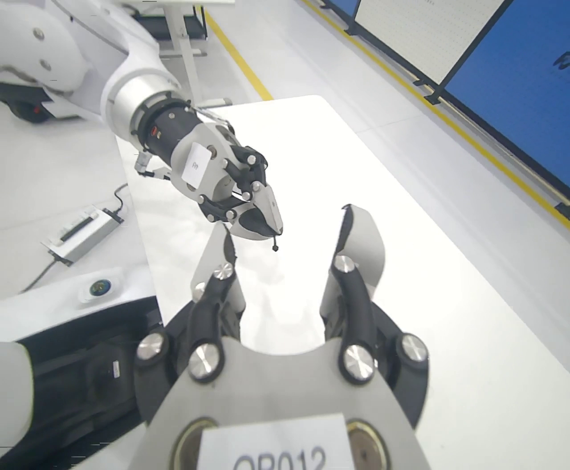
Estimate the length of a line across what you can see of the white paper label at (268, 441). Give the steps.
True size ≈ 3.3 cm
Edges: (201, 441), (348, 441)
Size in pixels = 348 - 201 = 147 px
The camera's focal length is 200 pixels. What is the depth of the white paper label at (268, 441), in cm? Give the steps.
Distance from the camera = focal length × true size / size in pixels = 200 × 3.3 / 147 = 4.5 cm
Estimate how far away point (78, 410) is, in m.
0.493
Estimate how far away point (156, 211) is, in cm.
37.1
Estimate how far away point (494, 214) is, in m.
1.374
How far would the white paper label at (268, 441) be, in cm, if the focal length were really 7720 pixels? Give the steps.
Distance from the camera = focal length × true size / size in pixels = 7720 × 3.3 / 147 = 173.3 cm
